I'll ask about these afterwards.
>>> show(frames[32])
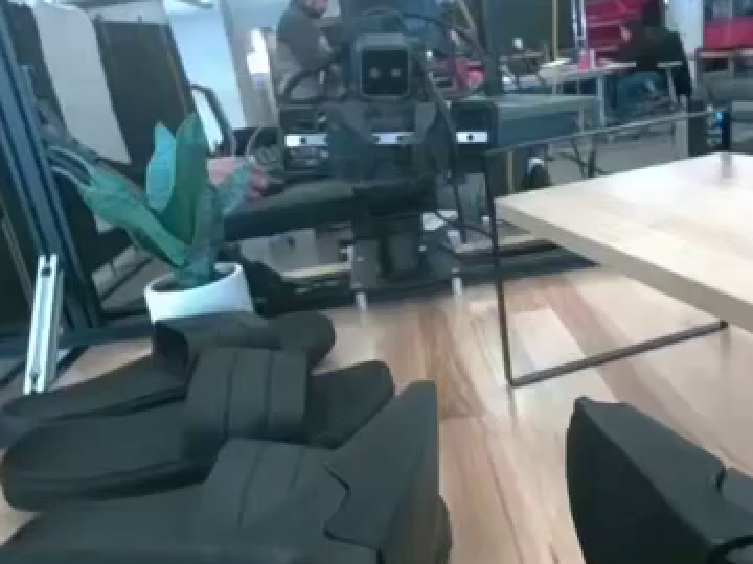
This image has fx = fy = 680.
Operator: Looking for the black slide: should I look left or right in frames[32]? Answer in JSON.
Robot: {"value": "left"}
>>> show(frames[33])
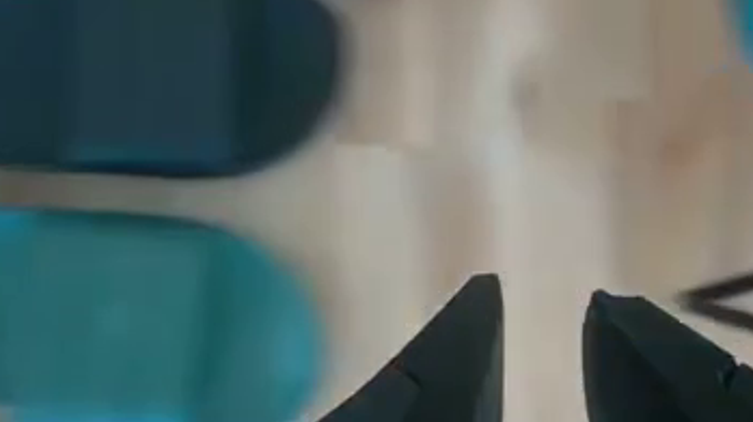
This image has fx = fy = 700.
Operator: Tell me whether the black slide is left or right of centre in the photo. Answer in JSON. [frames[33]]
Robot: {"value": "left"}
